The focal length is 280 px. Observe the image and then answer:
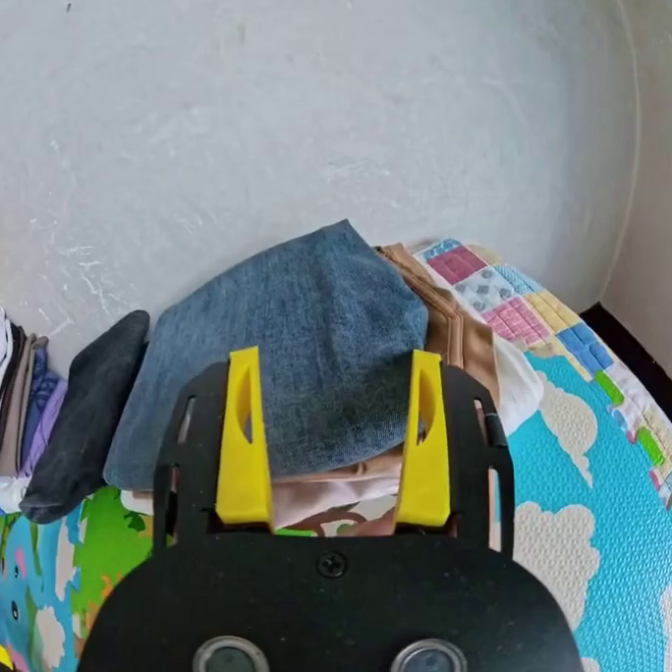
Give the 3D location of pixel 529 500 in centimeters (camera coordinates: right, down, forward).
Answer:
(16.5, 13.7, 17.5)

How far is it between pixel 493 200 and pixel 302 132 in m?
0.369

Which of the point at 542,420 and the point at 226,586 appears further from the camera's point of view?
the point at 542,420

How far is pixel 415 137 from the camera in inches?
14.30

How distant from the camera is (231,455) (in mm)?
69

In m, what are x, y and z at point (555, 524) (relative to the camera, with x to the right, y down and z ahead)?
(0.183, 0.152, 0.152)

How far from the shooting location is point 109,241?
1.162 ft

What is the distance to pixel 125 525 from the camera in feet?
0.762

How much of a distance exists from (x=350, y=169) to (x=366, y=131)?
6.5 cm

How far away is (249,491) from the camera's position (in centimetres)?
6.1

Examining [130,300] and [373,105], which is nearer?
[373,105]

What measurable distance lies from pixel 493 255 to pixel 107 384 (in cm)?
69.2

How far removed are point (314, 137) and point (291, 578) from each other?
1.478 feet

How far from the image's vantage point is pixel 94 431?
0.262 meters

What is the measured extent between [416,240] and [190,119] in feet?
1.359

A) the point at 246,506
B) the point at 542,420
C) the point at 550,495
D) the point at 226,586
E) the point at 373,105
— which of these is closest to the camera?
the point at 226,586

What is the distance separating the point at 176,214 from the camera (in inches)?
14.33

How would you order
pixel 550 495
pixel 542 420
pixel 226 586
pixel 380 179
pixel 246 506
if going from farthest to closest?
1. pixel 380 179
2. pixel 542 420
3. pixel 550 495
4. pixel 246 506
5. pixel 226 586

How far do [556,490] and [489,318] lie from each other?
23.9cm

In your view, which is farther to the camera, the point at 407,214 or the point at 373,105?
the point at 407,214

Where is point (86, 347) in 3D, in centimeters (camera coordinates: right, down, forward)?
(-52.8, 1.7, 44.5)

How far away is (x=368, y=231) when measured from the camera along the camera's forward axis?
44.8 cm

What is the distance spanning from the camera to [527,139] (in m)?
0.377
